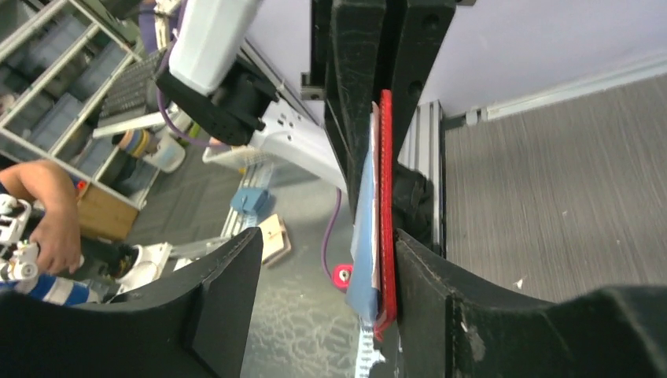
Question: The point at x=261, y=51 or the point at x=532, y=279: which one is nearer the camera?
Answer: The point at x=532, y=279.

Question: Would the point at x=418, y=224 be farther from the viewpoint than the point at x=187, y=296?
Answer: Yes.

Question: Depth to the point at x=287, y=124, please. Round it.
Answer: 45 cm.

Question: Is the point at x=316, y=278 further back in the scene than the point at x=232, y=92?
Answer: Yes.

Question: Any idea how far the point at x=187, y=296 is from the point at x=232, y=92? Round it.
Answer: 38 cm.

